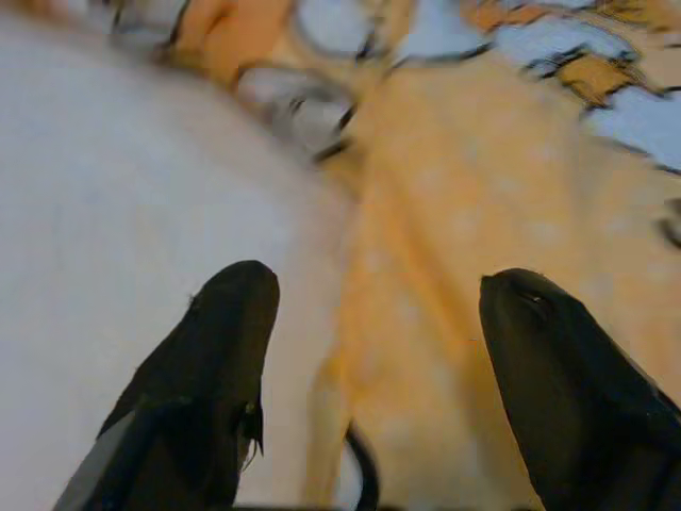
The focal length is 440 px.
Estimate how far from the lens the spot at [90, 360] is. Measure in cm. around 20.5 cm
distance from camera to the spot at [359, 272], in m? around 0.192 m
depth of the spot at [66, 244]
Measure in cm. around 24.6 cm
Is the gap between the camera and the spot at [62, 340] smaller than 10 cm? no
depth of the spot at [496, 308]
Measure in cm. around 9.7 cm
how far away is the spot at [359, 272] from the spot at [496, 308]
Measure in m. around 0.099 m
